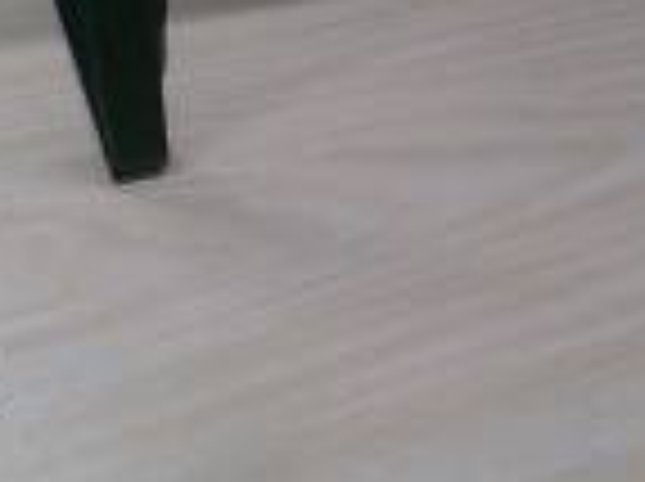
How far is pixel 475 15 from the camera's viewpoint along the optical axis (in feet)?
0.91

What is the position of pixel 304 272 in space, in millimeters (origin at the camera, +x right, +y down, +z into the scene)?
(-3, 6, 193)

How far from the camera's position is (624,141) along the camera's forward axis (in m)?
0.23

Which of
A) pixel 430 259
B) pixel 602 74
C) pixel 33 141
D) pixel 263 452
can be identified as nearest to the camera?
pixel 263 452

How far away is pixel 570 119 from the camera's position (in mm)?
235

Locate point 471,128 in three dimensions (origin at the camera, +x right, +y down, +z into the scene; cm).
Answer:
(3.6, -2.7, 23.2)

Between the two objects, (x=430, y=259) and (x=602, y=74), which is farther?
(x=602, y=74)

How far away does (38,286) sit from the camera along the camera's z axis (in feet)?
0.63

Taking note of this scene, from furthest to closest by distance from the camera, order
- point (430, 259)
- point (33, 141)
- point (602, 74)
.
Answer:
point (602, 74) → point (33, 141) → point (430, 259)

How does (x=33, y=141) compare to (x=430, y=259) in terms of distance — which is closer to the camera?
(x=430, y=259)

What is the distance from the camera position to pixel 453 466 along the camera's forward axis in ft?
0.52

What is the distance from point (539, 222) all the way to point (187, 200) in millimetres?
75

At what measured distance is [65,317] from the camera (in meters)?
0.18

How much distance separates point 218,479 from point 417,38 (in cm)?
14.9

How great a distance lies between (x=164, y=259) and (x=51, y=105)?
6.6 cm

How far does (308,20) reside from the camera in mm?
273

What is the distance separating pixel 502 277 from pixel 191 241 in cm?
6.3

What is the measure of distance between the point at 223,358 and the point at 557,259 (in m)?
0.07

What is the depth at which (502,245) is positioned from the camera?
0.20 metres

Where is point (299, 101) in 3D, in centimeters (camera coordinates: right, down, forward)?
(-0.5, -3.5, 24.1)

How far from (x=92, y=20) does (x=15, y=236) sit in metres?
0.05

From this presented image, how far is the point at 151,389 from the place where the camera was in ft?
0.56

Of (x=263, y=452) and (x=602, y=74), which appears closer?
(x=263, y=452)
